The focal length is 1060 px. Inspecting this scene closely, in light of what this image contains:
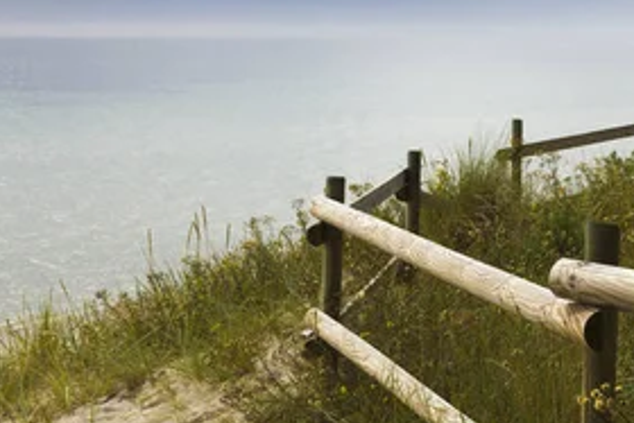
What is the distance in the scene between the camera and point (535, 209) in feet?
30.7

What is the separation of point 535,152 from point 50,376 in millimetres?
5803

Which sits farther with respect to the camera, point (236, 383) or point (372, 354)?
point (236, 383)

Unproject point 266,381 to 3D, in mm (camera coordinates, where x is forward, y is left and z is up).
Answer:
(6567, 307, -1043)

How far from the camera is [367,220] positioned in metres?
5.95

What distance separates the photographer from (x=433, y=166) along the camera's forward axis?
10276 millimetres

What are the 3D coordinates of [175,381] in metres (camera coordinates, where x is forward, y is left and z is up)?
(7.95, 1.03, -1.25)

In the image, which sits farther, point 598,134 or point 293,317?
point 598,134

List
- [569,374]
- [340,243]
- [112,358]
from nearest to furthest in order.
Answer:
[569,374] < [340,243] < [112,358]

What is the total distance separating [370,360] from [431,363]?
1.08ft

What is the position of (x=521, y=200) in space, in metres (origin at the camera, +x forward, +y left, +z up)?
(9.69, -1.90, 0.11)

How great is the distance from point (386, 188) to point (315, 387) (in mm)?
2181

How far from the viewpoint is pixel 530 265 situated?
8.10 m

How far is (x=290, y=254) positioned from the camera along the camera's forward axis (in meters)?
9.72

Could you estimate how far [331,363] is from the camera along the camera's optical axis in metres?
6.38

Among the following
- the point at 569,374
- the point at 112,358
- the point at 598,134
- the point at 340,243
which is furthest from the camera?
the point at 598,134

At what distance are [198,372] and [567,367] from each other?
12.3 ft

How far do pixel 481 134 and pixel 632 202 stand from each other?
2094mm

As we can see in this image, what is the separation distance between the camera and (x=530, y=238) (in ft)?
28.3

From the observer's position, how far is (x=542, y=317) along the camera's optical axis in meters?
3.82

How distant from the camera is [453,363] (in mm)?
5246

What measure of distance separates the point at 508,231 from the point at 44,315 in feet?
14.3

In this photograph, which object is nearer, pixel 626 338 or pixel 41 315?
pixel 626 338
